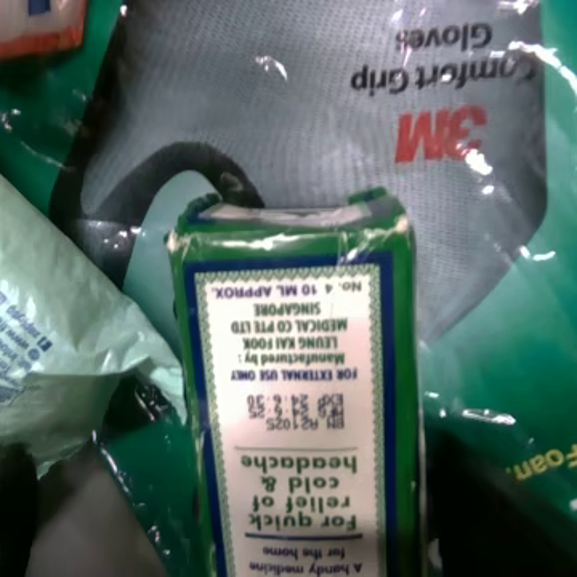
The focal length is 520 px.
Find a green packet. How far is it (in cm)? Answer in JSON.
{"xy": [292, 279], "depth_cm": 6.5}
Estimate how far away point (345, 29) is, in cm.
8.4
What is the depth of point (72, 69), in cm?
9.2
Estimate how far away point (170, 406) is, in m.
0.10
